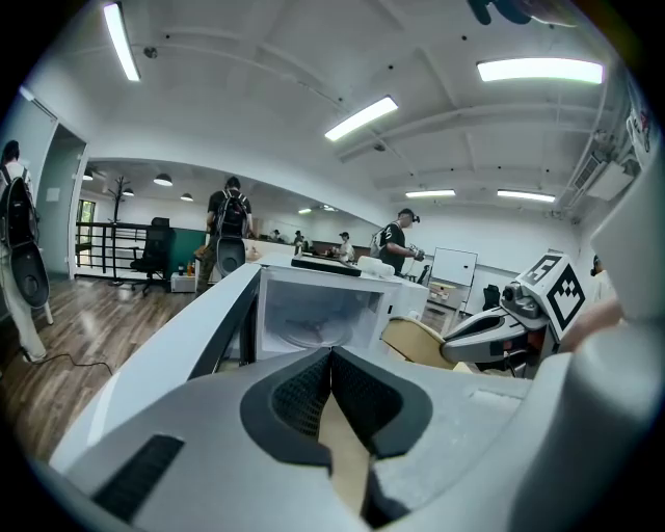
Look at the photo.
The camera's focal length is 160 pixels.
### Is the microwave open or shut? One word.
Open

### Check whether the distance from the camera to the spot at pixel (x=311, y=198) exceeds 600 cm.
no

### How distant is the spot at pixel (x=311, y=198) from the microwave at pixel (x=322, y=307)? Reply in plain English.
About 338 cm, straight-line.

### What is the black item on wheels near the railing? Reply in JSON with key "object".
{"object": "office chair"}

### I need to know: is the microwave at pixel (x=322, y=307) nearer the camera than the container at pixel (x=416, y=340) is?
no

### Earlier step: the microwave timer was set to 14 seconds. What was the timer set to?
The timer was set to 14 seconds.

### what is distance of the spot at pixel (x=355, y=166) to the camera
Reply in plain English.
Somewhere near 383 cm.

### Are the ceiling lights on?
Yes, the ceiling lights are on.

